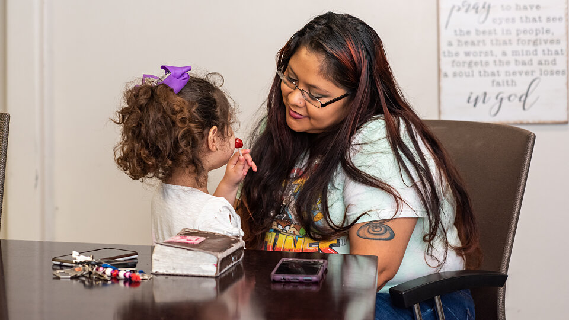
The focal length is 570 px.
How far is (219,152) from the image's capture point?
1.50 metres

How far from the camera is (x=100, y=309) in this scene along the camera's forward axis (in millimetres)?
751

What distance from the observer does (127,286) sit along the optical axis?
863 mm

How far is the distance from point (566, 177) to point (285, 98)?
1.58 metres

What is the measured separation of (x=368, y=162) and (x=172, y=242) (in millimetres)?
645

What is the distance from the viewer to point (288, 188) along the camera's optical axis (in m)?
1.60

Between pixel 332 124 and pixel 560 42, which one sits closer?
pixel 332 124

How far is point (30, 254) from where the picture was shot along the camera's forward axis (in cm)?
108

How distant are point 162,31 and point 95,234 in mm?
1039

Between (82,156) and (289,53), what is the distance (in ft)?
5.12

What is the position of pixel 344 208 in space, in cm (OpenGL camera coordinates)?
(15, -13, -147)

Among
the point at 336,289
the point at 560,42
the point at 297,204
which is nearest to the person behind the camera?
the point at 336,289

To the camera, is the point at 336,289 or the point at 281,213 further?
the point at 281,213

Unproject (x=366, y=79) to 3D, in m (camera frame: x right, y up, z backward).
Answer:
(0.22, 0.21, -1.52)

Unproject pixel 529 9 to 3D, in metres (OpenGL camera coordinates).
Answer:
(1.07, 0.66, -2.51)

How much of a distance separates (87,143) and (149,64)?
0.50 metres

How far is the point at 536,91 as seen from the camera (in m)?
2.53

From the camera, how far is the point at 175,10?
267cm

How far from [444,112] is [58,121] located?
1827mm

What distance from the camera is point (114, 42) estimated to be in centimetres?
272

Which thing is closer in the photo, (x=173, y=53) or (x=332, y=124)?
(x=332, y=124)

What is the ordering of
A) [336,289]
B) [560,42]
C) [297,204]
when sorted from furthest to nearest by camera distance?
1. [560,42]
2. [297,204]
3. [336,289]

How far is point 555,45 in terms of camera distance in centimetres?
252
